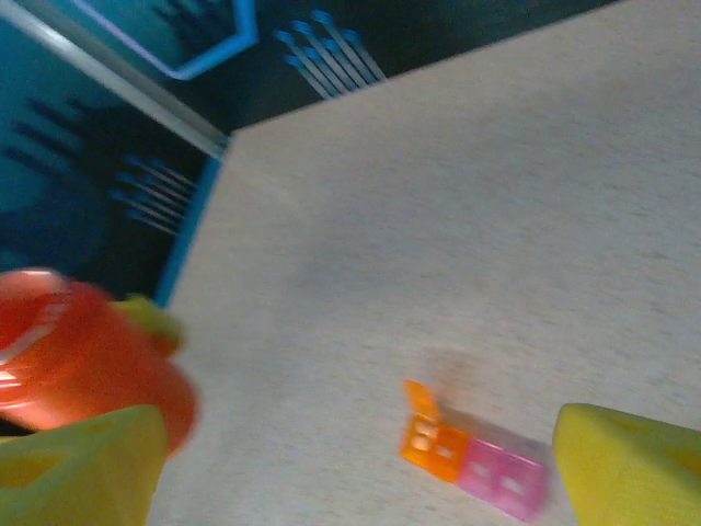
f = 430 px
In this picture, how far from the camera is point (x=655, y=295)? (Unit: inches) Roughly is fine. 12 in
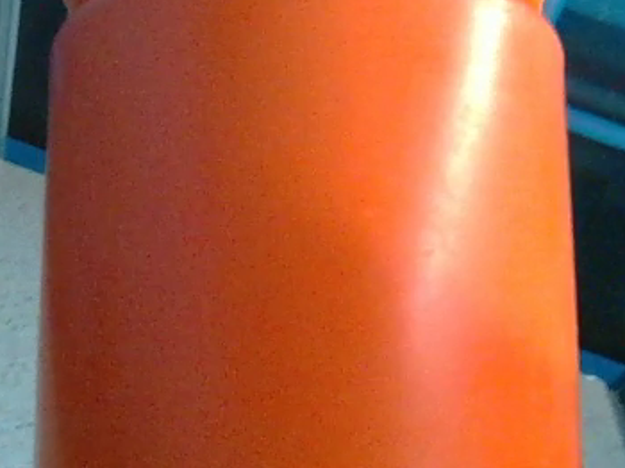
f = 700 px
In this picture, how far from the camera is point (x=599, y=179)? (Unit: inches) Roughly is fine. 25 in
